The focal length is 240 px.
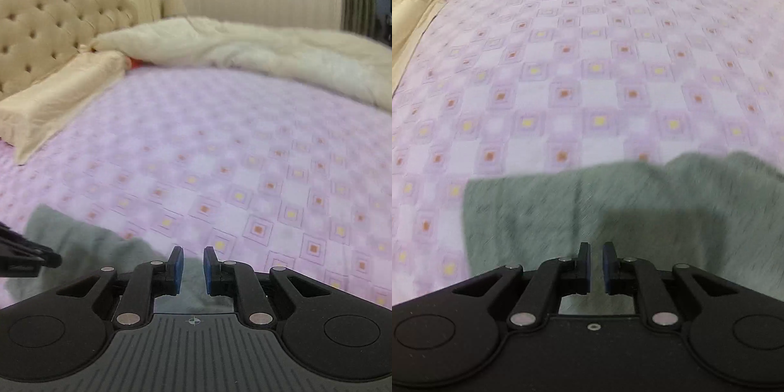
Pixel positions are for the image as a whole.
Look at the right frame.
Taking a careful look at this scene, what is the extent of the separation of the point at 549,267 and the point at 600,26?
0.392m

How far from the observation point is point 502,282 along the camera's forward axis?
0.266 ft

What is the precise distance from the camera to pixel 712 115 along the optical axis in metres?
0.254

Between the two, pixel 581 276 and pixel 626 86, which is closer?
pixel 581 276

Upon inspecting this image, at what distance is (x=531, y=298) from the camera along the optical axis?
0.072 meters

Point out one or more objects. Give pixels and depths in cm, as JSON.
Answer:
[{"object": "pink checked sheet", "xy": [593, 88], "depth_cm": 26.6}]

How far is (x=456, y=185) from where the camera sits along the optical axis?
246 mm

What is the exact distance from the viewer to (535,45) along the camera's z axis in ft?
1.048

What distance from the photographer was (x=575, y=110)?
25.9 cm

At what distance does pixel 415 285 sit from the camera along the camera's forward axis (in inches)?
8.51

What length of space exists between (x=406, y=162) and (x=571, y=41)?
0.985 ft

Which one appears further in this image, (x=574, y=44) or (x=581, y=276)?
(x=574, y=44)

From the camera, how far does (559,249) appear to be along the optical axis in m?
0.201

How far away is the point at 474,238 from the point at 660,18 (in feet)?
1.478

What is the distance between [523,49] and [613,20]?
16.3 cm

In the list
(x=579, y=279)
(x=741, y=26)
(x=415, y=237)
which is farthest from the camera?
(x=741, y=26)

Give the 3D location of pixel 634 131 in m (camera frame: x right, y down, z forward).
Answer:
(0.049, -0.069, 0.245)

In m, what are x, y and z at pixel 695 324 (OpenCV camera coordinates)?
(0.029, 0.035, 0.055)
